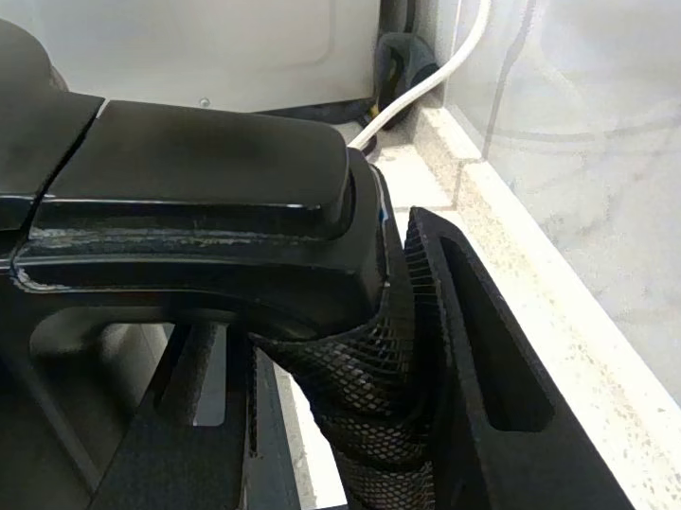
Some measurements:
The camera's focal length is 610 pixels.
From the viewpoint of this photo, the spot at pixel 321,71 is 49.9 centimetres away.
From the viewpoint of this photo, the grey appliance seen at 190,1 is 43.0 centimetres away.
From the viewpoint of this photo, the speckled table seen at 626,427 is 31.5 centimetres away.
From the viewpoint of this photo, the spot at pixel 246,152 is 8.2 centimetres away.
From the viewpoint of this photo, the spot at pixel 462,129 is 47.7 centimetres away.
